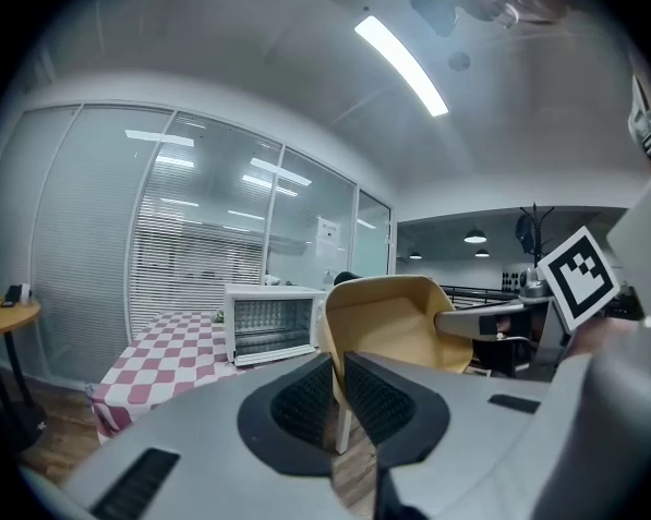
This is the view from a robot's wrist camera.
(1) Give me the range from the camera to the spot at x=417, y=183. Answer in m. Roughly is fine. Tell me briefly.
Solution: The spot at x=417, y=183 sits 2.4 m from the camera.
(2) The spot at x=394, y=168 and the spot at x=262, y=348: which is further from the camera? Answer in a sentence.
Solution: Ranking the spot at x=394, y=168 and the spot at x=262, y=348 by depth, the farther comes out as the spot at x=394, y=168.
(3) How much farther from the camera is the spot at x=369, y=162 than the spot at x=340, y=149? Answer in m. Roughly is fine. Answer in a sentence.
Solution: Subtracting the depth of the spot at x=340, y=149 from that of the spot at x=369, y=162 gives 0.3 m.
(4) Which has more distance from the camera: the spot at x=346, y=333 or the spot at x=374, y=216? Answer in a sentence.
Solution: Of the pair the spot at x=374, y=216 and the spot at x=346, y=333, the one farther out is the spot at x=374, y=216.
